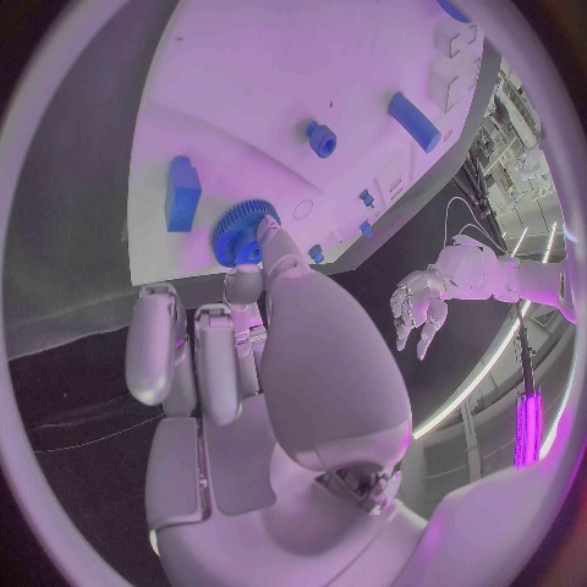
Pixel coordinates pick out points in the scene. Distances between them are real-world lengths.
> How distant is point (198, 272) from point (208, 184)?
~8.2 centimeters
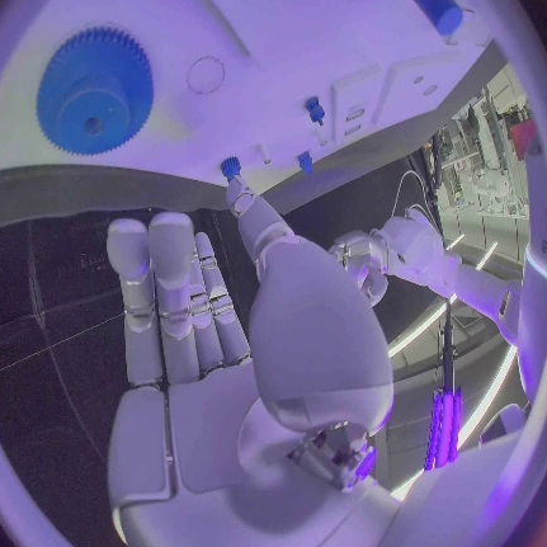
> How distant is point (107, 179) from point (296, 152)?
~22.7 centimeters
